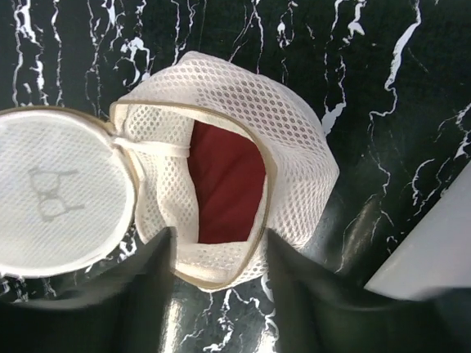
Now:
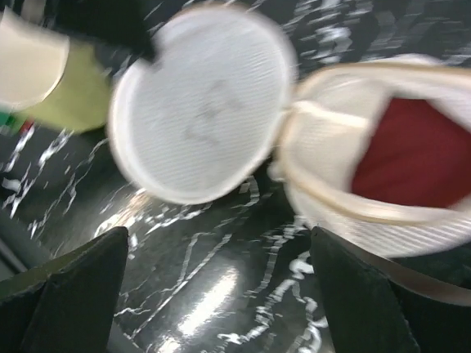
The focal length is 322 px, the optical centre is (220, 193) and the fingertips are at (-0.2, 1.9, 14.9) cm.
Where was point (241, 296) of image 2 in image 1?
[200, 316]
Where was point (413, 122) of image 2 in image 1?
[221, 132]
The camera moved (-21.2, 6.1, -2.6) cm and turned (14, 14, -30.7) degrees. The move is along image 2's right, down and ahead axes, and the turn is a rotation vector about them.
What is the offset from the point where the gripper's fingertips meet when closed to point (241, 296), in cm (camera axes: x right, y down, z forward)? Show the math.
Same point in image 1: (200, 316)
Lens distortion: small
Corrected for the turn = (200, 316) rotated by (-14, -14, 30.7) degrees = (15, 370)
Disparity in x = 15 - 241 = -226 px
Pixels from centre = 15 - 220 = -205 px
Depth = (focal length * move right - pixels from centre * move ahead) / disparity = (322 * (-21.2) - (-205) * (-2.6)) / (-226) = (-6826.4 - 533) / (-226) = -7359.4 / (-226) = 32.6 cm
Right of the camera = (x - centre x) * depth / focal length = (241 - 220) * 32.6 / 322 = 2.1 cm
Down from the camera = (y - centre y) * depth / focal length = (296 - 193) * 32.6 / 322 = 10.4 cm
Offset = (right, down, depth) - fingertips = (2.1, 10.4, 32.6) - (-0.2, 1.9, 14.9) = (2.3, 8.5, 17.7) cm
Between the fingers? no
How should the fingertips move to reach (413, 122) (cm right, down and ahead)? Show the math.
Same point in image 1: (221, 132)
Lens distortion: small
Corrected for the turn = (221, 132) rotated by (-14, -14, 30.7) degrees = (156, 196)
Disparity in x = 156 - 413 = -257 px
Pixels from centre = 156 - 220 = -64 px
Depth = (focal length * move right - pixels from centre * move ahead) / disparity = (322 * (-21.2) - (-64) * (-2.6)) / (-257) = (-6826.4 - 166.4) / (-257) = -6992.8 / (-257) = 27.2 cm
Right of the camera ≈ 16.5 cm
Down from the camera ≈ -6.2 cm
Offset = (right, down, depth) - fingertips = (16.5, -6.2, 27.2) - (-0.2, 1.9, 14.9) = (16.7, -8.1, 12.3) cm
Between the fingers? no
